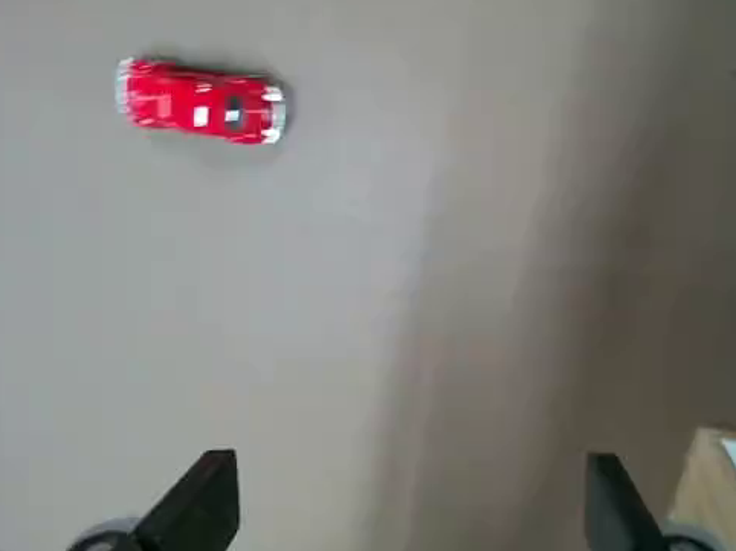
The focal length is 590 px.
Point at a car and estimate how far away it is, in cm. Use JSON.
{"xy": [200, 101], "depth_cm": 39.1}
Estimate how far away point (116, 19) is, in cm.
41.0
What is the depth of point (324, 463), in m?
0.514
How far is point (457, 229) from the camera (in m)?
0.434
